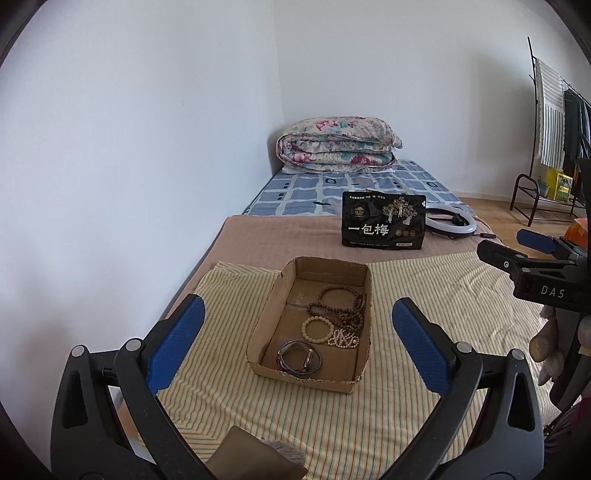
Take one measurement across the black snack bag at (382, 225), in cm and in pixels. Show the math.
Actual span ≈ 15.0 cm
Endpoints: (381, 249), (384, 193)
Span in the image = √((384 − 381)² + (249 − 193)²) = 56 px
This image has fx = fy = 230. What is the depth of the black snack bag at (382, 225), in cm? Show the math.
Depth = focal length × actual span / span in the image = 230 × 15.0 / 56 = 61.6 cm
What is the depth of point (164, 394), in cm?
26.3
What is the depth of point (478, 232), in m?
0.609
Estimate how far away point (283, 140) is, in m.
1.210
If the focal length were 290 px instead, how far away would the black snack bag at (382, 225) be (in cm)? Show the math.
Depth = focal length × actual span / span in the image = 290 × 15.0 / 56 = 77.7 cm
